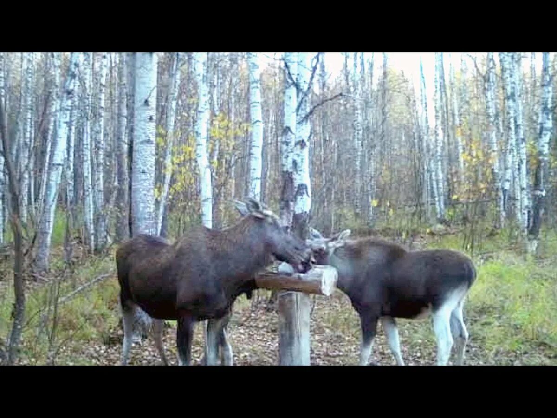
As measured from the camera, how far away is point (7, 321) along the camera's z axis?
7.76m

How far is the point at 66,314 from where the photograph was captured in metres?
8.13

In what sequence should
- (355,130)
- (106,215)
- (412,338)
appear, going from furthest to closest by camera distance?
1. (355,130)
2. (106,215)
3. (412,338)

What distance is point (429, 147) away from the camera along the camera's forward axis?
20.4m

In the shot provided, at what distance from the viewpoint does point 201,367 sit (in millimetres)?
3277

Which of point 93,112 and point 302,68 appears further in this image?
point 93,112

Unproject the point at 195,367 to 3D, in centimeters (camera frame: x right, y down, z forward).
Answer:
(-45, 86, 330)

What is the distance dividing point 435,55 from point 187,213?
42.9 feet

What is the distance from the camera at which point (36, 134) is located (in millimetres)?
6457

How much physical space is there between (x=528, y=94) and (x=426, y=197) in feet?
45.0

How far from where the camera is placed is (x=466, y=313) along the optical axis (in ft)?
30.6

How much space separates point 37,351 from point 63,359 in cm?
32

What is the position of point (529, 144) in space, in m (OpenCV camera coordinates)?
(6.89, -1.76, 16.73)

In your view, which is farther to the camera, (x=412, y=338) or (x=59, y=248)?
(x=59, y=248)

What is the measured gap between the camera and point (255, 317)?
9.58 metres

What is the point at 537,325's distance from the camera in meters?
8.32

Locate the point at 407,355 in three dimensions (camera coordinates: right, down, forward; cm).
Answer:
(174, 198, 823)

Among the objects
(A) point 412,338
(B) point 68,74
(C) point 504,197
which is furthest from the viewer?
(C) point 504,197

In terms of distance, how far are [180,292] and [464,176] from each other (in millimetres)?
14979

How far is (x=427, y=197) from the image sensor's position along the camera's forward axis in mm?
19094

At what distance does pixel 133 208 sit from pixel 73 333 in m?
1.79

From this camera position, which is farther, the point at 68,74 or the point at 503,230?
the point at 503,230

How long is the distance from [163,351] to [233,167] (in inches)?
504
